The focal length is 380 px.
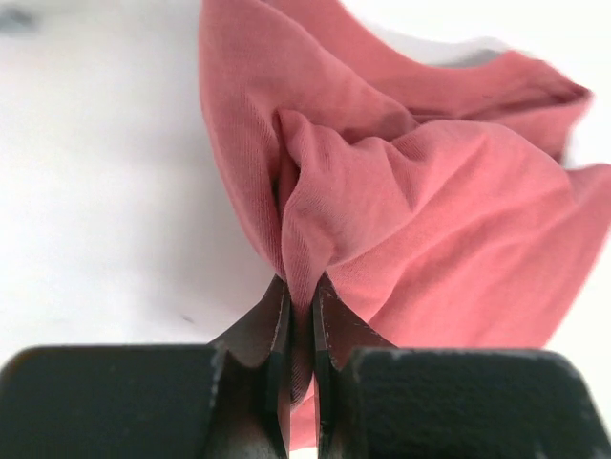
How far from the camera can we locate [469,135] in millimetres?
175

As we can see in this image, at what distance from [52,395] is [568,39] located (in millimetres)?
303

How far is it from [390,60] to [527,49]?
9.3cm

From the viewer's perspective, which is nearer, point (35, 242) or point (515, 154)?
point (515, 154)

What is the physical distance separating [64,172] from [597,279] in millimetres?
372

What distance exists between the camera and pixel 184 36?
0.213m

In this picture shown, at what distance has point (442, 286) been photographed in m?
0.205

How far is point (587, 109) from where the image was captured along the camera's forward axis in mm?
226

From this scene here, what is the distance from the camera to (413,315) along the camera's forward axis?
0.683ft

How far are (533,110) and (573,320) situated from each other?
0.160 metres

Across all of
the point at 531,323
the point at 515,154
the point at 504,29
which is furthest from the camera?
the point at 531,323

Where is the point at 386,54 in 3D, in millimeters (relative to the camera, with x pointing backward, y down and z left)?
(-206, -106, -48)

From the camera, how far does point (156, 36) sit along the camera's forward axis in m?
0.213

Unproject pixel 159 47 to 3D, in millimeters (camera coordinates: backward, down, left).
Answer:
(-214, -114, 82)

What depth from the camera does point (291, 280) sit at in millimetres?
116

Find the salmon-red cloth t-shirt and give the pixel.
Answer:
(430,192)

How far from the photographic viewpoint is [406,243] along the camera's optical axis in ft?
0.572

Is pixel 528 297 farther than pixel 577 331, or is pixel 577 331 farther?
pixel 577 331
